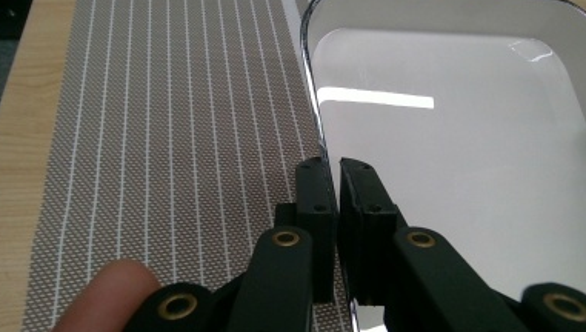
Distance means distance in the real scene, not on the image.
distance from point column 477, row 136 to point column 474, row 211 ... 40 mm
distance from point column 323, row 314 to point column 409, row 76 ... 125 mm
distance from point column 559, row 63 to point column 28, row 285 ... 282 mm
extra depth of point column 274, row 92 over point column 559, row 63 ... 56 mm
